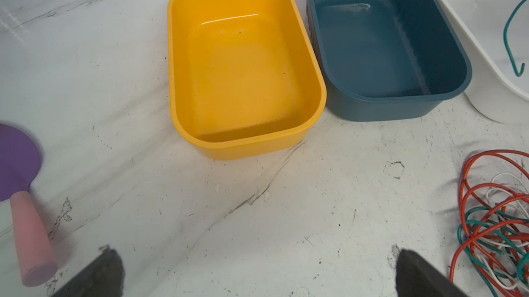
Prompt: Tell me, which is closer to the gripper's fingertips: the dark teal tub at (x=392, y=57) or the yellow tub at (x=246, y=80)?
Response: The yellow tub

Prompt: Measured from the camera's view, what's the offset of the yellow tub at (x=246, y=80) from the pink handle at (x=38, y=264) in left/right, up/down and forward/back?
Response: Right by 0.173 m; up by 0.164 m; forward by 0.134 m

